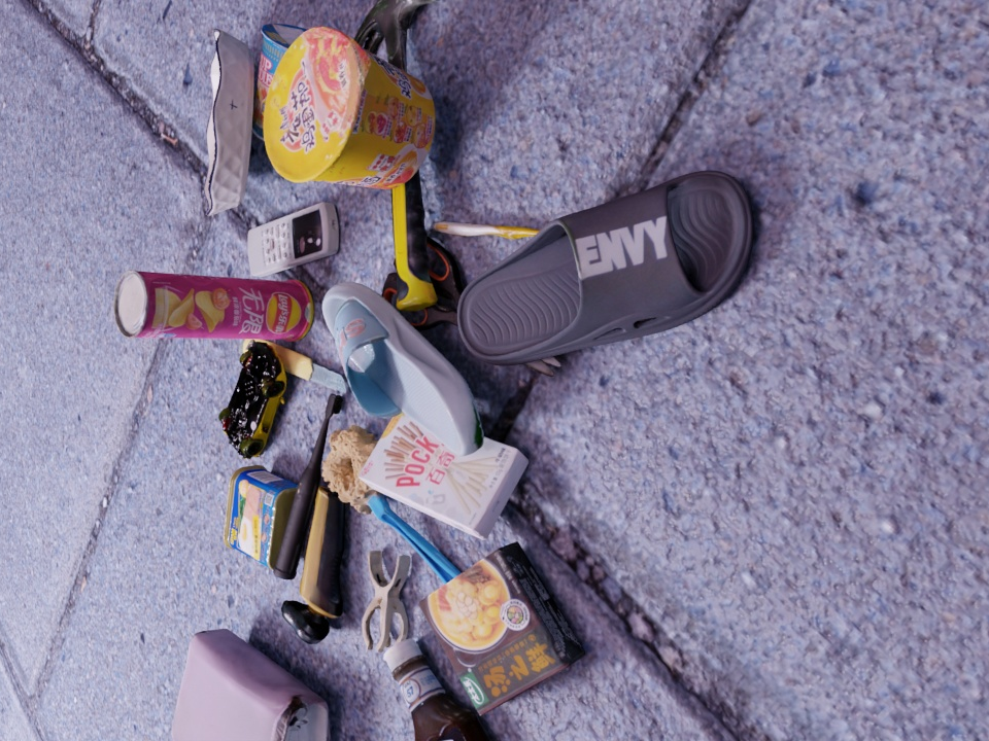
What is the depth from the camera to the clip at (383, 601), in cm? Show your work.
Opposite edges: (381, 550), (379, 652)
True size across the view ~ 10.4 cm
Apparent size = sqrt((381 - 379)**2 + (652 - 550)**2) = 102 px
Focal length ~ 950 px
Distance = focal length * true size / apparent size = 950 * 10.4 / 102 = 96.9 cm
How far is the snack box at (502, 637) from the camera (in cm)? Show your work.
Opposite edges: (469, 567), (534, 685)
True size across the view ~ 12.0 cm
Apparent size = sqrt((534 - 469)**2 + (685 - 567)**2) = 135 px
Distance = focal length * true size / apparent size = 950 * 12.0 / 135 = 84.4 cm
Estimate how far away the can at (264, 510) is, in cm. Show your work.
Opposite edges: (267, 469), (243, 553)
True size across the view ~ 10.1 cm
Apparent size = sqrt((267 - 243)**2 + (553 - 469)**2) = 87 px
Distance = focal length * true size / apparent size = 950 * 10.1 / 87 = 110.3 cm
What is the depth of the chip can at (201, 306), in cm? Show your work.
Opposite edges: (114, 303), (314, 308)
True size across the view ~ 21.5 cm
Apparent size = sqrt((314 - 114)**2 + (308 - 303)**2) = 200 px
Distance = focal length * true size / apparent size = 950 * 21.5 / 200 = 102.1 cm
